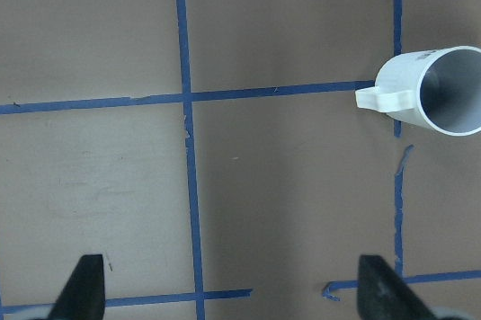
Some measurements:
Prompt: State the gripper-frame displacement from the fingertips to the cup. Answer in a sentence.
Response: The TCP reaches the cup after a tool-frame translation of 25.6 centimeters right, 3.5 centimeters up and 30.6 centimeters forward.

